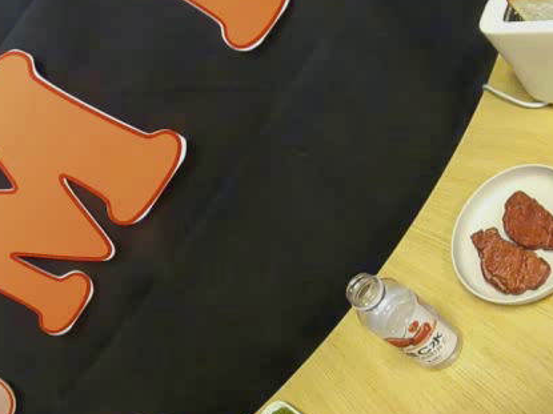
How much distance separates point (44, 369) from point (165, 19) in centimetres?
58.0

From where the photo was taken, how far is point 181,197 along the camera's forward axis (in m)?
0.53

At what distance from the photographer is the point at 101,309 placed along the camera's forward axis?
0.52 metres

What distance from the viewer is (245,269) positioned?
58.5cm

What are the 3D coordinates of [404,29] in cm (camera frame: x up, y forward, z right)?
(30.3, 59.1, 22.1)

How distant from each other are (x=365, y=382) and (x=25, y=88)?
623 millimetres

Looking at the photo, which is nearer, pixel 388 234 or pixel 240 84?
pixel 240 84

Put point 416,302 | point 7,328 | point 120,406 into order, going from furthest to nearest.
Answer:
point 120,406
point 7,328
point 416,302

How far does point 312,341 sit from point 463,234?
303mm

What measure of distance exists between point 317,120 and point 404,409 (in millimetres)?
432

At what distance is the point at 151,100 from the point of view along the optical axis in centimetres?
48.5

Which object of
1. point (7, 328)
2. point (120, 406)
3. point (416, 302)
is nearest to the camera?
point (416, 302)

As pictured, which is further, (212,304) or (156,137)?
(212,304)

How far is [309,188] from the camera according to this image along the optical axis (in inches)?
23.27

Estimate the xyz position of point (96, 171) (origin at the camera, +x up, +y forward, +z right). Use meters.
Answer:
(0.052, 0.476, -0.210)

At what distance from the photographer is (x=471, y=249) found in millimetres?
542

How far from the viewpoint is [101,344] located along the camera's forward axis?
1.767ft

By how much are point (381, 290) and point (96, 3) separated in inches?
18.96

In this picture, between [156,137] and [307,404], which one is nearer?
[156,137]

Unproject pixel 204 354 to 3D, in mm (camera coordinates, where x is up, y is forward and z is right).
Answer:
(-250, 601, -98)

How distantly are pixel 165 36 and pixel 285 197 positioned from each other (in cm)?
27.9

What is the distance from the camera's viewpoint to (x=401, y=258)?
0.67m

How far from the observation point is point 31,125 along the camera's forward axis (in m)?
0.43
